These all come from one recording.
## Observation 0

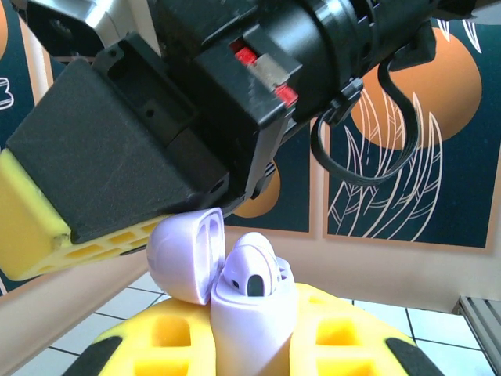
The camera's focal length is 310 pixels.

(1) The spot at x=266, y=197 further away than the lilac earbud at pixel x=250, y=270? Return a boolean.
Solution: true
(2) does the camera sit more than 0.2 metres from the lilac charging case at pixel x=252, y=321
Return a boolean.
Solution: false
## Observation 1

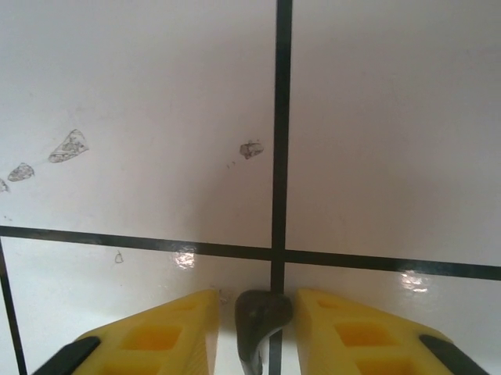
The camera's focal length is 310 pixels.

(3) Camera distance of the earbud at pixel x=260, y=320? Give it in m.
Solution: 0.084 metres
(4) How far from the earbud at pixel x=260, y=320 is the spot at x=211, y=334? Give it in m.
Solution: 0.014 metres
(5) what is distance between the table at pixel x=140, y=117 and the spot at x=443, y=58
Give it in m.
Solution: 0.078 metres
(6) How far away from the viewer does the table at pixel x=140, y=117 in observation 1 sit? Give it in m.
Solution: 0.087 metres
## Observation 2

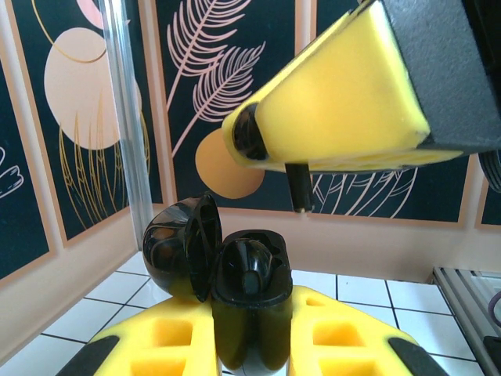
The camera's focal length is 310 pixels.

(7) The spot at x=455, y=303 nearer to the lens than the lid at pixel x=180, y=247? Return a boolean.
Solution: false
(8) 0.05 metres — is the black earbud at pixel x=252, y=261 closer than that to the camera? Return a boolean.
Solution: false
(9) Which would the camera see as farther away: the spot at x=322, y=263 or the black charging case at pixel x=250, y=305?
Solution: the spot at x=322, y=263
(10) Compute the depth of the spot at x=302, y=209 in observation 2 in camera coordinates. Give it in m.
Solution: 0.087 metres
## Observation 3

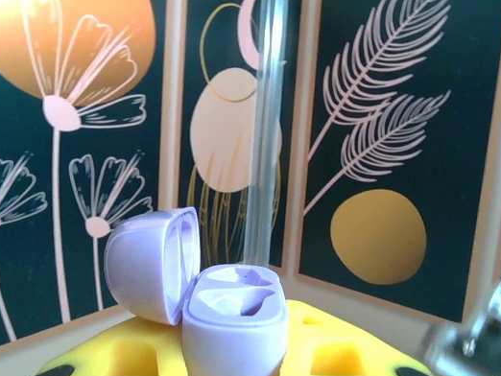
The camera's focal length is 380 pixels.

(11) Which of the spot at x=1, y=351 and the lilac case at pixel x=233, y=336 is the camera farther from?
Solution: the spot at x=1, y=351
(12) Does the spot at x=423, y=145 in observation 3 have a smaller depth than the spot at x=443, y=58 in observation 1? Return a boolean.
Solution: false
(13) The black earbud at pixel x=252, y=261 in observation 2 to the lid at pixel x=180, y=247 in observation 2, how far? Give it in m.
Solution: 0.017 metres
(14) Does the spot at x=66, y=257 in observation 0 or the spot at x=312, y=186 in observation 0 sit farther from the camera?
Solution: the spot at x=312, y=186 in observation 0
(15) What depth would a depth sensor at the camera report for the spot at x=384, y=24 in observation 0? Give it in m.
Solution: 0.121 metres
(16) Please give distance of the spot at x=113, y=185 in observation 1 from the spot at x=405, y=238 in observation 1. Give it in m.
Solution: 0.085 metres
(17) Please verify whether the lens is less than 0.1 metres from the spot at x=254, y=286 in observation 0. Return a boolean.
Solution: true
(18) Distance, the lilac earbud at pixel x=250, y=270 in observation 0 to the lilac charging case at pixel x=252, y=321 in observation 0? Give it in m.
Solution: 0.011 metres
